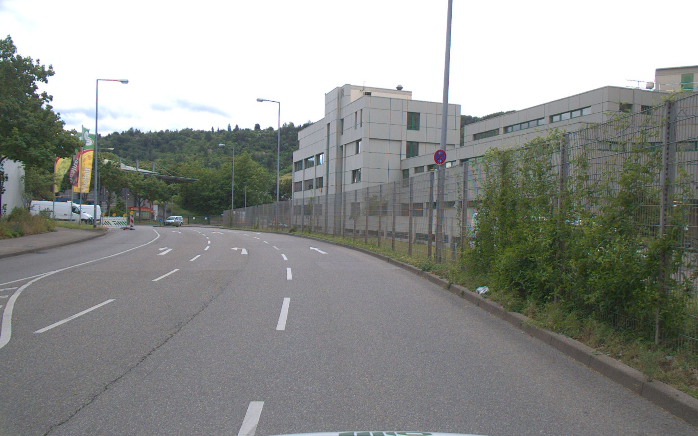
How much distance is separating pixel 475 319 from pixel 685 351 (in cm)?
350

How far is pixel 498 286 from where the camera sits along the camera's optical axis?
10026 millimetres

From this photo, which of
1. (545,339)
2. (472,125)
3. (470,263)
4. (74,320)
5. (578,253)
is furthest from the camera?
(472,125)

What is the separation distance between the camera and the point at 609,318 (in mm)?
7086

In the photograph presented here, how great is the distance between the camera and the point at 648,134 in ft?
21.1

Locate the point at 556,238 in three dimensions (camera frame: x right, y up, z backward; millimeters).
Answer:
(2950, -336, -8587)

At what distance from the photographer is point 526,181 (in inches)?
393

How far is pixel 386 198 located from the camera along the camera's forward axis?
23.1m

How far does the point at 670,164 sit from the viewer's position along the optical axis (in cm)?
600

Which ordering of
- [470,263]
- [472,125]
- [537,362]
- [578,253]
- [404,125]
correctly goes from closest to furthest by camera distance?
[537,362], [578,253], [470,263], [472,125], [404,125]

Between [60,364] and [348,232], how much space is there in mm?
24790

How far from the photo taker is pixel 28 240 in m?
30.3

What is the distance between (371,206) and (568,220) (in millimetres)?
17731

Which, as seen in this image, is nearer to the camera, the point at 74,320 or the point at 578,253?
the point at 578,253

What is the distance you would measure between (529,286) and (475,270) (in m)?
3.22

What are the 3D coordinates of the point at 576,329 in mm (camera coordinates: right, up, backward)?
(2678, -1323, -7097)

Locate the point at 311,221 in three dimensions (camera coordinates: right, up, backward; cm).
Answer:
(-302, -49, -4114)

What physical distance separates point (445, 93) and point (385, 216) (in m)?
7.65

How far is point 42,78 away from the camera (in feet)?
107

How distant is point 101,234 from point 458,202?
3289 cm

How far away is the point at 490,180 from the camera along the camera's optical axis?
11.9 metres

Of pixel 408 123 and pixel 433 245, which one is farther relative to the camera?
pixel 408 123

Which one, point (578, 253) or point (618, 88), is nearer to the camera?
point (578, 253)
